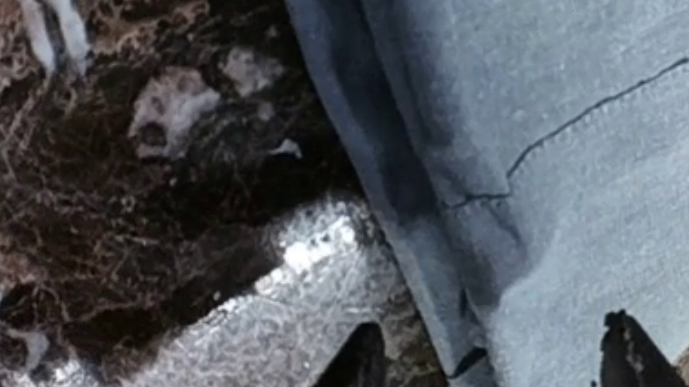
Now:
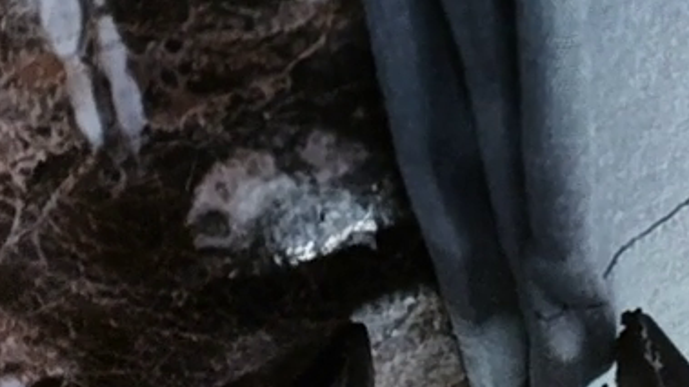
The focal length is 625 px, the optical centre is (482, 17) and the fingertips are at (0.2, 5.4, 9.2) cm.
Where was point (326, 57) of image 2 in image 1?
out of view
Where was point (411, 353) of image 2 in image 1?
[349, 260]
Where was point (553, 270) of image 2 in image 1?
[445, 156]
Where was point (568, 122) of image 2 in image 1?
[427, 10]
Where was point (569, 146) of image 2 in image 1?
[433, 32]
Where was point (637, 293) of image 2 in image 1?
[556, 196]
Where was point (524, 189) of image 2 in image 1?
[411, 83]
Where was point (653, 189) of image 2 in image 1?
[554, 90]
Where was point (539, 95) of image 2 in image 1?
out of view
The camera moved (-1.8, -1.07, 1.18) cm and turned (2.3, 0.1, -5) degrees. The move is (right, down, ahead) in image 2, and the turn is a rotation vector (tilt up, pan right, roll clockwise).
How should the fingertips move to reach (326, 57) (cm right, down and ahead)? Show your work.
Match in image 1: out of view, so can't triangulate
Depth ≈ 8.6 cm
Right of the camera = (x - centre x) · depth / focal length = (326 - 482) · 8.6 / 625 = -2.1 cm
Down from the camera = (y - centre y) · depth / focal length = (57 - 17) · 8.6 / 625 = 0.6 cm
Offset = (right, down, depth) - fingertips = (-2.1, 0.6, 8.6) - (0.2, 5.4, 9.2) = (-2.3, -4.8, -0.6) cm
Between the fingers? no
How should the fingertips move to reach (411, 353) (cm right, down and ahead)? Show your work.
Match in image 1: (349, 260)
Lens distortion: large, but it has little effect on this depth
With the camera's turn undone = (349, 260) rotated by (-2.3, -0.1, 5) degrees = (324, 277)
Disparity in x = 324 - 411 = -87 px
Pixels from centre = 324 - 482 = -158 px
Depth = (focal length · move right - pixels from centre · move ahead) / disparity = (625 · (-1.8) - (-158) · 1.18) / (-87) = (-1125 - (-186.44)) / (-87) = -938.56 / (-87) = 10.8 cm
Right of the camera ≈ -1.3 cm
Down from the camera ≈ 6.5 cm
Offset = (right, down, depth) - fingertips = (-1.3, 6.5, 10.8) - (0.2, 5.4, 9.2) = (-1.5, 1.1, 1.6) cm
Between the fingers? maybe
